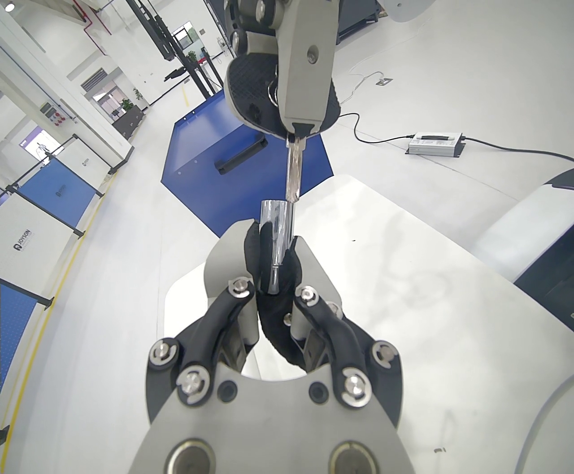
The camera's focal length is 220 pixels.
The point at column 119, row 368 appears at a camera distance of 135 cm.
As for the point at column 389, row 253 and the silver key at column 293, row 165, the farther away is the point at column 389, row 253.
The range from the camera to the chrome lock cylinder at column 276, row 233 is 11 cm.
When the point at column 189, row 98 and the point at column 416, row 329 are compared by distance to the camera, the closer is the point at column 416, row 329.
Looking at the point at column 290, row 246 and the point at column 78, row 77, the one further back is the point at column 78, row 77.
